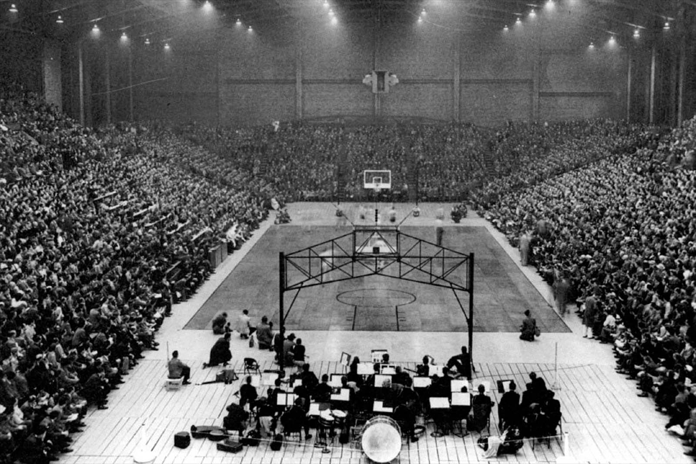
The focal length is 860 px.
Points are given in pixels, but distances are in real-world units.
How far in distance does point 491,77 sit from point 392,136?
36.5 ft

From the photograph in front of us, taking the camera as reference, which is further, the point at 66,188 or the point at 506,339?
the point at 66,188

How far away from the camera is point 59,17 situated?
54.3 metres

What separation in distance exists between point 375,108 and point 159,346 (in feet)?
176

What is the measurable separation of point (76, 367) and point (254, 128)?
55.5 metres

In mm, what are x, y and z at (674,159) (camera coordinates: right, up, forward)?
(16245, 3598, 43094)

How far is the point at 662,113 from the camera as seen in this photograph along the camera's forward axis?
61.9m

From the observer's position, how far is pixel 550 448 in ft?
62.1

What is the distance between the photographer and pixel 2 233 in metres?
29.1

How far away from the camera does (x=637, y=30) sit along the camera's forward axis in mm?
62375

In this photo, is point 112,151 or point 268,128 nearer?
point 112,151

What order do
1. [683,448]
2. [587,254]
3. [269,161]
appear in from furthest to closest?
[269,161] → [587,254] → [683,448]

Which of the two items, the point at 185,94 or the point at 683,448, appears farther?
the point at 185,94

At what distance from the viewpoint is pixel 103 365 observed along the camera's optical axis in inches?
870

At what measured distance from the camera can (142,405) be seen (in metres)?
21.5

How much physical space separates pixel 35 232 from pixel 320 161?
128 feet

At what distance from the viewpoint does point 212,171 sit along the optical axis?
62906 mm

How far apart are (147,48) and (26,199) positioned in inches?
1681

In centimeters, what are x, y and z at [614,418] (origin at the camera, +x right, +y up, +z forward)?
(631, -444, 2052)

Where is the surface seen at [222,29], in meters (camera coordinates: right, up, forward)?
(-11.09, 17.92, 76.44)

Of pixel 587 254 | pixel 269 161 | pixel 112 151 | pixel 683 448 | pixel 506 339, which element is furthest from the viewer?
pixel 269 161

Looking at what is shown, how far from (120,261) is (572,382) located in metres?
16.3

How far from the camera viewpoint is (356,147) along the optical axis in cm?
7081
